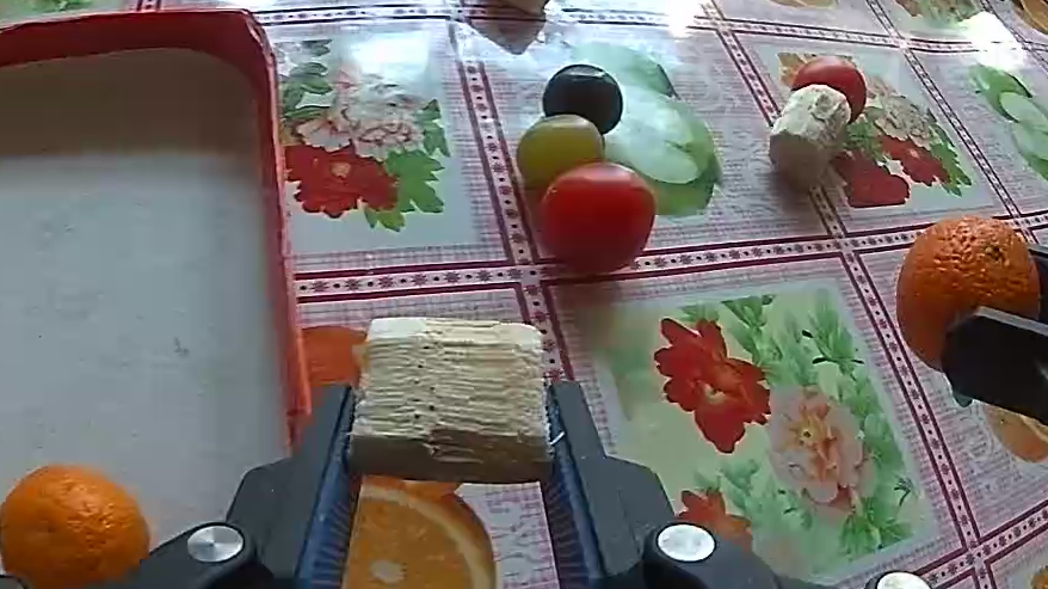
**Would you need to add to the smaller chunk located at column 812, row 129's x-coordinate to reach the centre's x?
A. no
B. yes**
A

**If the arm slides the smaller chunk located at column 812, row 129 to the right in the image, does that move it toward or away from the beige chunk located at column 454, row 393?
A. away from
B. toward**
A

